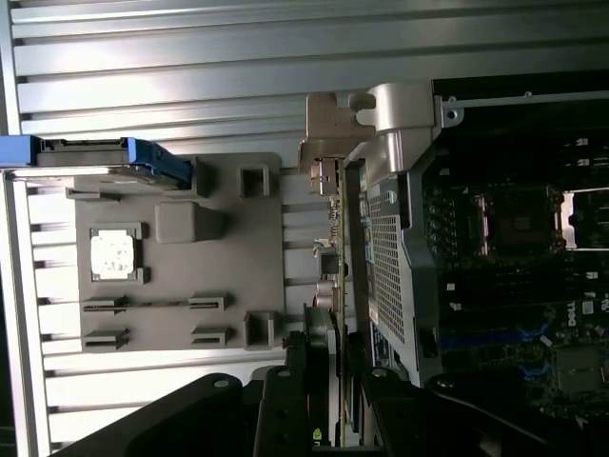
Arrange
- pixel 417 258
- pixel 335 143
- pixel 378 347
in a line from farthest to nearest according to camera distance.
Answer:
pixel 378 347 > pixel 417 258 > pixel 335 143

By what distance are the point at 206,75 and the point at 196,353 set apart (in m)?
0.302

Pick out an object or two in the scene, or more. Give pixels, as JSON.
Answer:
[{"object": "gpu", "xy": [344, 238]}]

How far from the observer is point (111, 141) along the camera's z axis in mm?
248

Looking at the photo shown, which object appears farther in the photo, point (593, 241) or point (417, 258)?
point (593, 241)

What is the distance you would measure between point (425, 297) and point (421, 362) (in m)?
0.042

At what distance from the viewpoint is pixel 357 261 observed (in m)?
0.389

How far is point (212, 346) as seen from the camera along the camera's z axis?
1.252 ft

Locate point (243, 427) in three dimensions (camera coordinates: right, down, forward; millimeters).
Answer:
(-16, 53, 100)

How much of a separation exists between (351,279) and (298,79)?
222 millimetres

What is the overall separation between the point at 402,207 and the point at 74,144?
0.224m

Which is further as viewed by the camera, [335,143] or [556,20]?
[556,20]

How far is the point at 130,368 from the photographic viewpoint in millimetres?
408

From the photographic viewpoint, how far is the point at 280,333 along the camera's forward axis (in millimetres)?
402

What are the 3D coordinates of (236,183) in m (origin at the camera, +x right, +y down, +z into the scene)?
(-0.071, -0.053, 0.398)

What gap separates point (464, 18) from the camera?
0.400 metres

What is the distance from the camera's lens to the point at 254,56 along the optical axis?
401 millimetres

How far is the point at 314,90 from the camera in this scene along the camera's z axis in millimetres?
402
